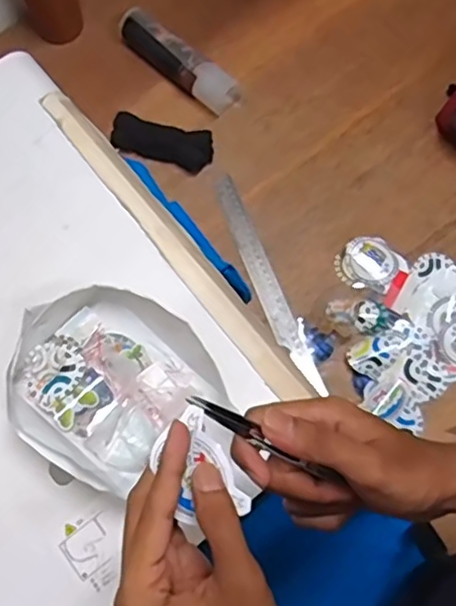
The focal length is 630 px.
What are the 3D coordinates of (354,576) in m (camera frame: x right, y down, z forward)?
(0.139, 0.302, 0.689)

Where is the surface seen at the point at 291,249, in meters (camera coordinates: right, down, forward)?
(0.076, -0.065, 0.766)

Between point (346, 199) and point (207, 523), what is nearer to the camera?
point (207, 523)

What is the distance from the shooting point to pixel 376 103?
81.2cm

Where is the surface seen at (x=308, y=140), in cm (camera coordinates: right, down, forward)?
(10.1, -20.5, 81.1)

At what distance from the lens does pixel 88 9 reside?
0.895m

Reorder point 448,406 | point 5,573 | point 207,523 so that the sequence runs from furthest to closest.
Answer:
point 448,406 → point 5,573 → point 207,523

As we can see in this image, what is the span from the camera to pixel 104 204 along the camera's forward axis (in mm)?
601

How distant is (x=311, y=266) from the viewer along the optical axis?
76.0 cm

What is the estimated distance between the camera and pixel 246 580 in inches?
12.34

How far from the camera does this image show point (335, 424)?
36.0 centimetres

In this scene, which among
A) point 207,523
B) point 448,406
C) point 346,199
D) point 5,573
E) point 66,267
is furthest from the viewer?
point 346,199

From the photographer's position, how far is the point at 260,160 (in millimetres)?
809

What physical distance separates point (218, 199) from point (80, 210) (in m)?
0.235

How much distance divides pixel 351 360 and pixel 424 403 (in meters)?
0.093

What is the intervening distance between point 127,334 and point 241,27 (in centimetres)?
51.7

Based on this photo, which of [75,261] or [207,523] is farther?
[75,261]

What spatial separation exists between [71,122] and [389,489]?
1.550 feet

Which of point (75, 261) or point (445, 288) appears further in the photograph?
point (445, 288)

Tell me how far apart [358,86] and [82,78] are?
1.225 ft

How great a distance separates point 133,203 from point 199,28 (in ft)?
1.332

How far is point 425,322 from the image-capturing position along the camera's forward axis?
2.455 feet

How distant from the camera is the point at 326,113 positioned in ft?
2.742
